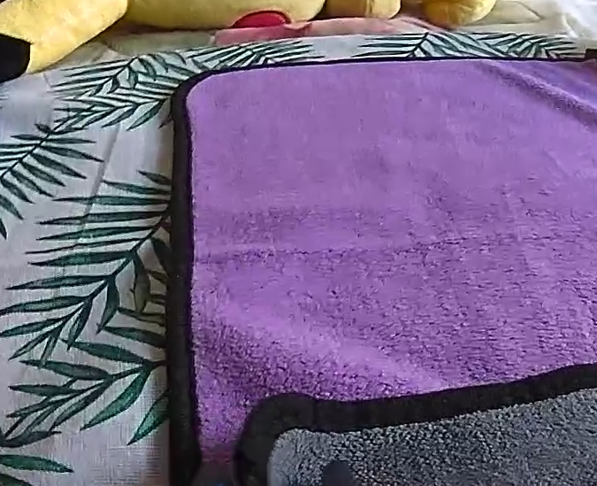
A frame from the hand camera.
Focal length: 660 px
the surface at <181, 150>–the surface at <80, 249> distance - 0.075 m
the surface at <269, 133> depth estimate - 0.318 m
lens-to-surface at <181, 150> distance - 0.306 m
the surface at <487, 249> depth - 0.246 m
distance camera to the surface at <249, 246> - 0.244 m
nearer item, the surface at <432, 316> vs the surface at <376, 135> - The surface at <432, 316>
measured depth of the surface at <80, 249> - 0.255 m
line length the surface at <269, 133> to the surface at <249, 246> - 0.092 m
